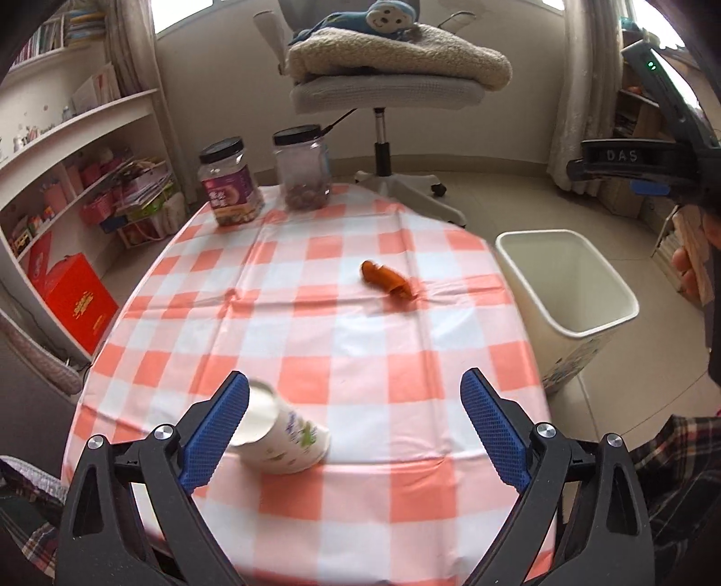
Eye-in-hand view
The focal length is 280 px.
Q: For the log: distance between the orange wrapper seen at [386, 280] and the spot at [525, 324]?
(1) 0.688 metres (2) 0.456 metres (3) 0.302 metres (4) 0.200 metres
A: 4
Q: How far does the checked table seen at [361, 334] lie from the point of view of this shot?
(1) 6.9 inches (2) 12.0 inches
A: 2
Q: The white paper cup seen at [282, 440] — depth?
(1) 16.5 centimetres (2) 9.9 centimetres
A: 1
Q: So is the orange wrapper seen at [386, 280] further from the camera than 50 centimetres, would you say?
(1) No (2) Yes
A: 1
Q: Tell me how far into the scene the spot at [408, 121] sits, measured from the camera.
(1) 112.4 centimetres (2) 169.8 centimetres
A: 1
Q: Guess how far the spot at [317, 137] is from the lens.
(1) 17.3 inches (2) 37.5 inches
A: 1
